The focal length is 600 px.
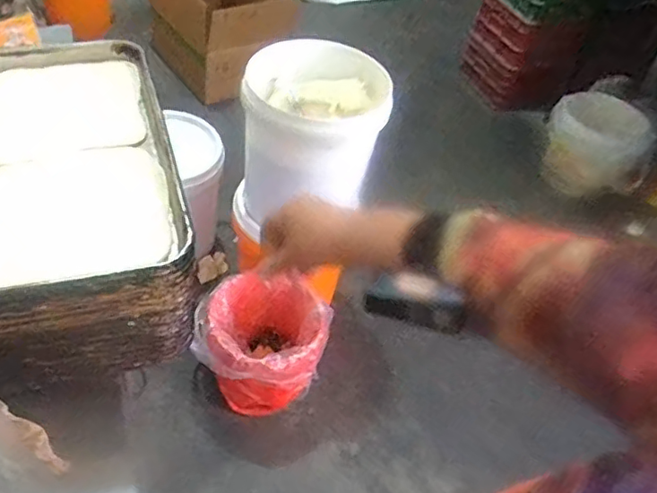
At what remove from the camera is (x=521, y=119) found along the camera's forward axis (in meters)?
2.74

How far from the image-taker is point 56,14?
8.332ft

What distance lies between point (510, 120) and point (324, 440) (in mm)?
1845

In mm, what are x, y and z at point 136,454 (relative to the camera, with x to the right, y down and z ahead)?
(-425, 460, 1281)

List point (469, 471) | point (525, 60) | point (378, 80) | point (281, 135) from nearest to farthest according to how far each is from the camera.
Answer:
point (281, 135) < point (378, 80) < point (469, 471) < point (525, 60)

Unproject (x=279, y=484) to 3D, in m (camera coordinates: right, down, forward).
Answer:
(-0.114, 0.539, 1.348)

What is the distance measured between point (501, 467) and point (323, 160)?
2.824ft

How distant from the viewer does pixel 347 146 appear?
1169 millimetres

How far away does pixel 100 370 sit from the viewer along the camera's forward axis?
1.890 ft

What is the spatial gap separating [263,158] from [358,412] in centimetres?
69.0

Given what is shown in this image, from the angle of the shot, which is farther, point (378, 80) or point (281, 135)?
point (378, 80)

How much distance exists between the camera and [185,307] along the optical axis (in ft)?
1.87

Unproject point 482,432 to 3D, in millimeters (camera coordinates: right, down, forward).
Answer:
(370, 456, 1525)

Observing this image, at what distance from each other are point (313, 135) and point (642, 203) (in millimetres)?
1679

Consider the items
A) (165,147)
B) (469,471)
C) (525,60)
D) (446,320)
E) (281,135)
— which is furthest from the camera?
(525,60)

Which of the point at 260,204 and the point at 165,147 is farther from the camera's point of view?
the point at 260,204

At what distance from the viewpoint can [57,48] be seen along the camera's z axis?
73.6 cm

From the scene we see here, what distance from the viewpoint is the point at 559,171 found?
2.35 meters

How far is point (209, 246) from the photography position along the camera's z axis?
1785 millimetres

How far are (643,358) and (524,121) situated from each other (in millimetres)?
2607

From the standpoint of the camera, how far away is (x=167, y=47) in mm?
2407

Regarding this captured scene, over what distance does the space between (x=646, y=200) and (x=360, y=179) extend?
1579mm

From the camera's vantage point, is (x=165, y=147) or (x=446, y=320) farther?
(x=165, y=147)
